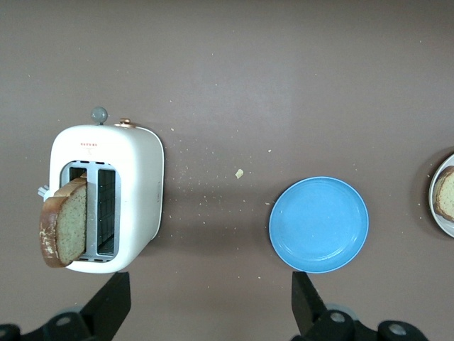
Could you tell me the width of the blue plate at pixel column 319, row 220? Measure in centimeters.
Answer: 20 cm
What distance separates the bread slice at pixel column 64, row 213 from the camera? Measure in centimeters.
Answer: 34 cm
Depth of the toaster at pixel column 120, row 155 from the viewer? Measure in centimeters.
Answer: 39 cm
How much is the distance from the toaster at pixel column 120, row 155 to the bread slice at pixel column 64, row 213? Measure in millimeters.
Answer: 102 mm
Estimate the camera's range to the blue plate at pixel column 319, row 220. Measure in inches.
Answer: 22 in
